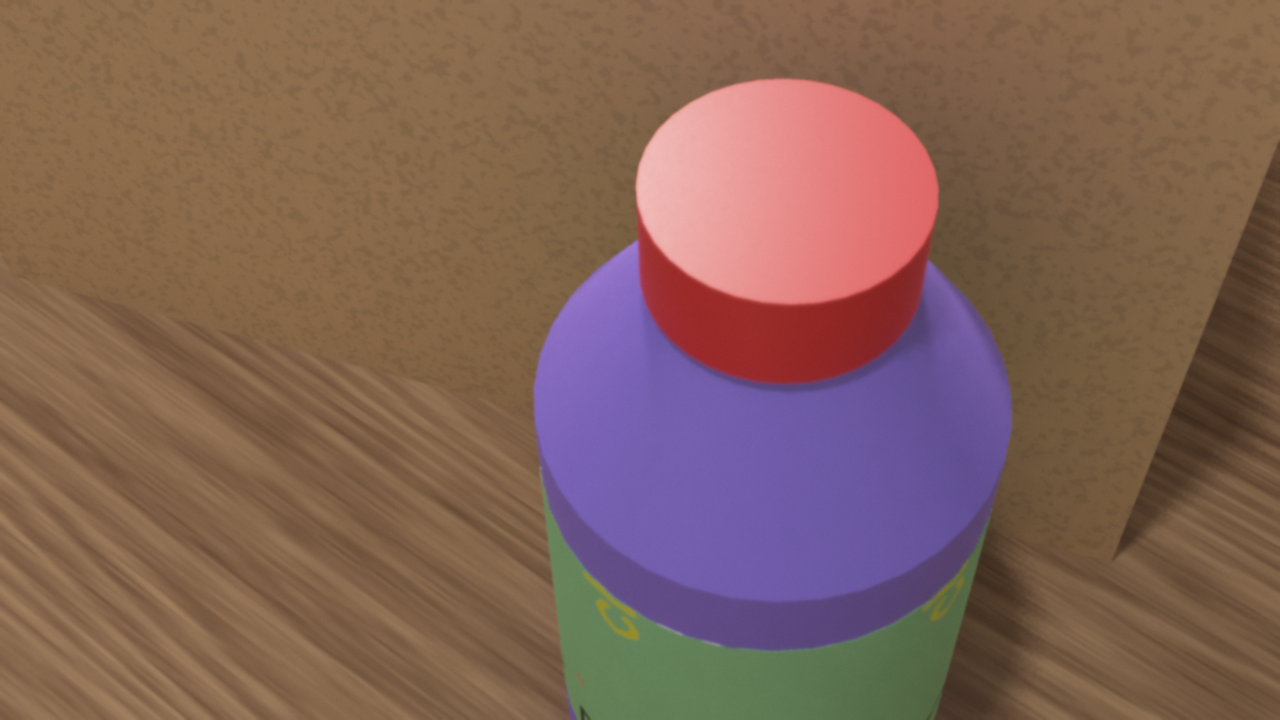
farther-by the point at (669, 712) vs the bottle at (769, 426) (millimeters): 36
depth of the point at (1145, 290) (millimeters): 227
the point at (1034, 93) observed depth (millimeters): 207
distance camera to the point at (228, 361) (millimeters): 306
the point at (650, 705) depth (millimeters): 216
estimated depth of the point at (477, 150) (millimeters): 248
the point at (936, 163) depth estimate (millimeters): 221
